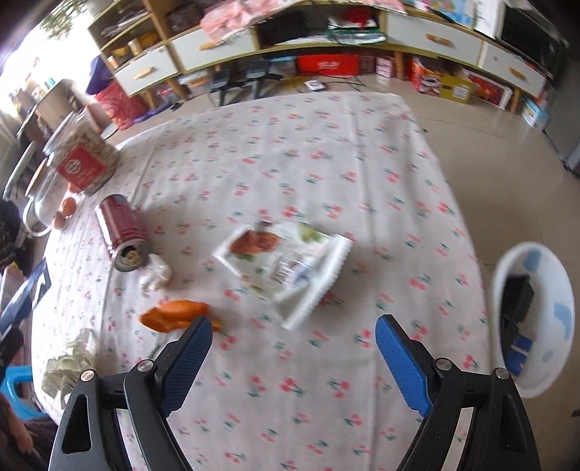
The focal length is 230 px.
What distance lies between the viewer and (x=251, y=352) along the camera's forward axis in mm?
164

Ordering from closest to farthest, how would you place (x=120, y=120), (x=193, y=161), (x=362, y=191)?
(x=362, y=191)
(x=193, y=161)
(x=120, y=120)

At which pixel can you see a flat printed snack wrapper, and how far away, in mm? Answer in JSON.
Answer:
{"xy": [281, 265], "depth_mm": 185}

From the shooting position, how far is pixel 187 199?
247 mm

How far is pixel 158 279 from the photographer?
189mm

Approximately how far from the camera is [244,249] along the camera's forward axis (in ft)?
0.635

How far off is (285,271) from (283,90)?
97.1cm

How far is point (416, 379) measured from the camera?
0.196 feet

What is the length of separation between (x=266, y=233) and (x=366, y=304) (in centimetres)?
10.3

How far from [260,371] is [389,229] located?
160 millimetres

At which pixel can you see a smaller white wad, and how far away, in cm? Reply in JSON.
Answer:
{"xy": [155, 274], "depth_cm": 19.2}

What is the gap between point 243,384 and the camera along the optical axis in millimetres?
153

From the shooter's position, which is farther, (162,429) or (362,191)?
(362,191)

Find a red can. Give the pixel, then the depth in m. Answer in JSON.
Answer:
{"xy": [121, 231], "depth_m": 0.190}

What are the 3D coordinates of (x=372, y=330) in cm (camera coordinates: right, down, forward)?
(6.2, 7.1, 15.6)

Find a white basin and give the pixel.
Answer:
[533,321]

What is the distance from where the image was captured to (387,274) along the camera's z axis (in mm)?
173

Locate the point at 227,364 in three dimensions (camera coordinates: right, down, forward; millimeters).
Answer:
(-52, 104, 162)

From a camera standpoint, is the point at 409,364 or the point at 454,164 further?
the point at 454,164

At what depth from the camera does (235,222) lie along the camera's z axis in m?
0.220
